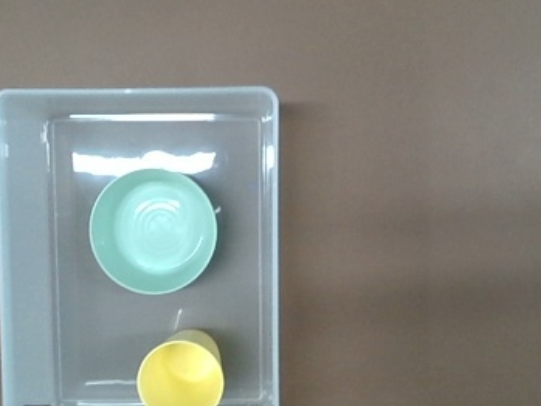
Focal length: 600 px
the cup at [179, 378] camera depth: 574 millimeters
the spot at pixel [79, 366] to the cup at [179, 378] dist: 117 millimeters
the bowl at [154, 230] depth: 613 millimeters
